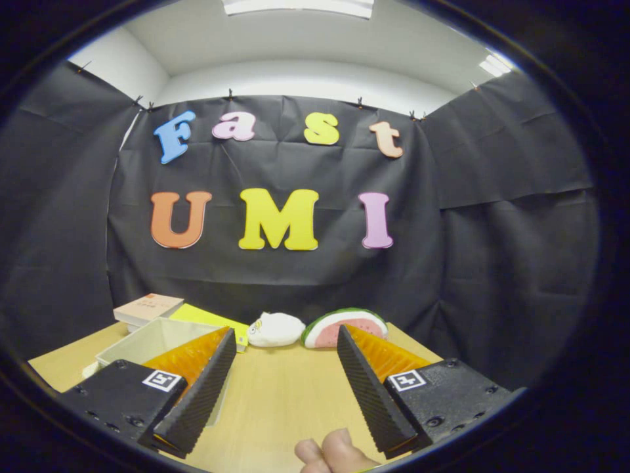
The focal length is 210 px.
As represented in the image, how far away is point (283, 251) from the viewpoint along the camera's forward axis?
910 mm

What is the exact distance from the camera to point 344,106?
3.425 ft

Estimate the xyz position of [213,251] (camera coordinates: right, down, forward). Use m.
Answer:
(-0.438, 0.073, 0.844)

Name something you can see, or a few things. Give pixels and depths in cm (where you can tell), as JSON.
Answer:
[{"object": "white wall", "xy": [125, 66]}, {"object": "white plush toy", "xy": [275, 329], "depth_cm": 58.8}, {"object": "small book", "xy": [149, 307], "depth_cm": 50.2}, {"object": "pale wooden bench", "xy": [283, 394], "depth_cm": 34.2}, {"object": "open storage box", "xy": [155, 340], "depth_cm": 34.5}]

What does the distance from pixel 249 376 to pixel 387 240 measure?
88.1 cm

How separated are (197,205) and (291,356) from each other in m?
0.810

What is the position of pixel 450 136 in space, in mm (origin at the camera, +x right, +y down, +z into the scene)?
(809, -654, 891)

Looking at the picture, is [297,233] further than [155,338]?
Yes

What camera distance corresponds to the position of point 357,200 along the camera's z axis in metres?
0.999

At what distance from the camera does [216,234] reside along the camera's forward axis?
85.6 centimetres

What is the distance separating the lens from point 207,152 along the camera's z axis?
0.879 m

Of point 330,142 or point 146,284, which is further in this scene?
point 330,142

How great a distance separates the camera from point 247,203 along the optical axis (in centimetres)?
89.6

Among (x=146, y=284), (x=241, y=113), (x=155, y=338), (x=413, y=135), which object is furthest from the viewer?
(x=413, y=135)

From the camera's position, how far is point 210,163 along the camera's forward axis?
34.65 inches

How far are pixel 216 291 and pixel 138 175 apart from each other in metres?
0.819

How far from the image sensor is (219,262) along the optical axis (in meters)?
0.844

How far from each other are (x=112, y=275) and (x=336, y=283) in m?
1.158
